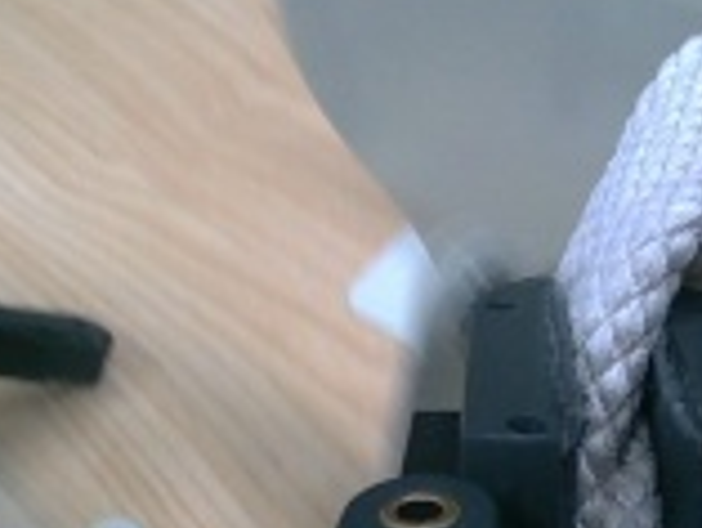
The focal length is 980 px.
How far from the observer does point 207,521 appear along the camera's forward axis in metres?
0.28

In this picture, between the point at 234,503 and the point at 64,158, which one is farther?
the point at 64,158

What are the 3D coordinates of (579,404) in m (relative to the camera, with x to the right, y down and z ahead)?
(0.022, 0.014, 0.091)

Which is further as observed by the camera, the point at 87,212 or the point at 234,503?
the point at 87,212

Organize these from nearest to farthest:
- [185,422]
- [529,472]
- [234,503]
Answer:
[529,472] → [234,503] → [185,422]

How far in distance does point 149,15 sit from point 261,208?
0.482 feet

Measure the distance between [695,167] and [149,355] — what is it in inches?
9.66

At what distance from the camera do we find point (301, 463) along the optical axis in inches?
10.94

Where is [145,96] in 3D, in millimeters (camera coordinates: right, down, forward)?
(-80, -66, 415)

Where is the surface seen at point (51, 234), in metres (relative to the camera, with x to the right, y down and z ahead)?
(-0.106, -0.010, 0.376)

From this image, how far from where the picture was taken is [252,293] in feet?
1.07

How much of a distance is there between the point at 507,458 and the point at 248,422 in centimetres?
22.3

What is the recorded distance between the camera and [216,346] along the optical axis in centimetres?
31.7

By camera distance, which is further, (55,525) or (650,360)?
(55,525)

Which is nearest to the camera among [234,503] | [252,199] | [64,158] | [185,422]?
[234,503]

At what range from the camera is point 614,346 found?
9.3cm

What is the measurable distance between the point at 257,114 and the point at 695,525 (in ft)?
1.08

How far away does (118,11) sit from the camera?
1.528 feet

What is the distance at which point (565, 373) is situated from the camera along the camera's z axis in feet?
0.29

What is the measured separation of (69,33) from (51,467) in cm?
22.9

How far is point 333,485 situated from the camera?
10.64 inches

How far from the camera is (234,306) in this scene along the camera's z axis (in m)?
0.33

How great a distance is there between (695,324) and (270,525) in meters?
0.20
